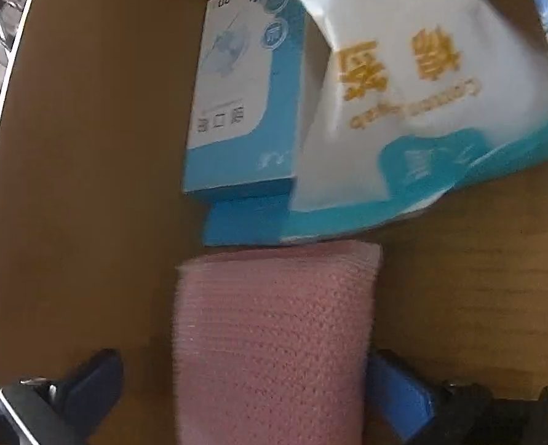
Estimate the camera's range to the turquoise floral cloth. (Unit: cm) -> I can't spot any turquoise floral cloth.
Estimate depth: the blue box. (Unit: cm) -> About 19.6 centimeters
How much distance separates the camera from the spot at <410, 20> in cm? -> About 12.9 centimeters
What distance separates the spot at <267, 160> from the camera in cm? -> About 18.1 centimeters
